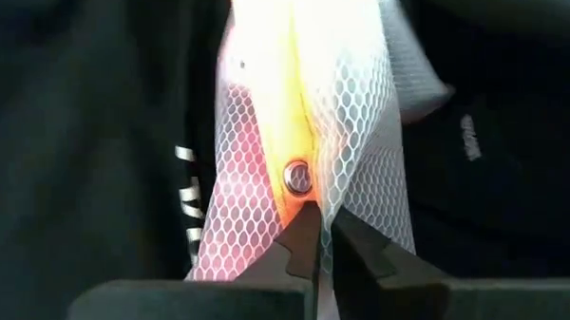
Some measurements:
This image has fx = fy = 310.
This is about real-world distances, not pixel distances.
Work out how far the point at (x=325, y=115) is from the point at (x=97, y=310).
3.2 in
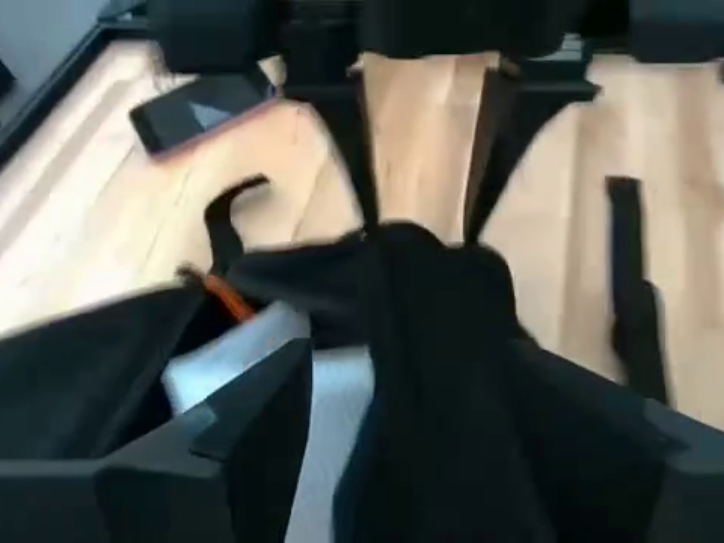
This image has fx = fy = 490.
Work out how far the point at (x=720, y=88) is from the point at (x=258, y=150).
17.6 in
